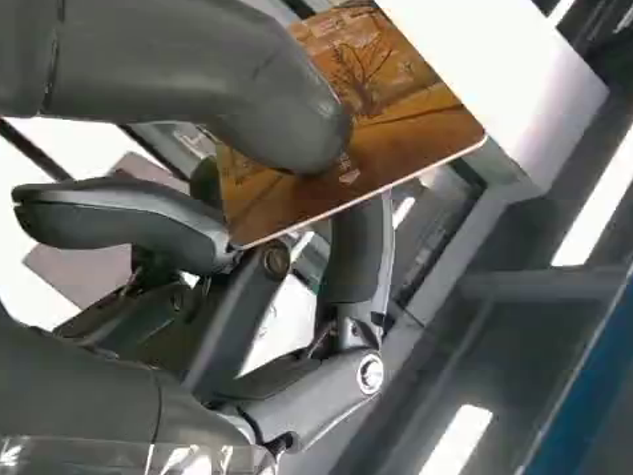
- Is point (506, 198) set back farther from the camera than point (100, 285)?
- yes
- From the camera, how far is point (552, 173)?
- 3.49m
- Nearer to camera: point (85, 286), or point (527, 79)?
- point (85, 286)
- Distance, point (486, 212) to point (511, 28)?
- 1.14m
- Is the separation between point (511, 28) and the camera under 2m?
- no
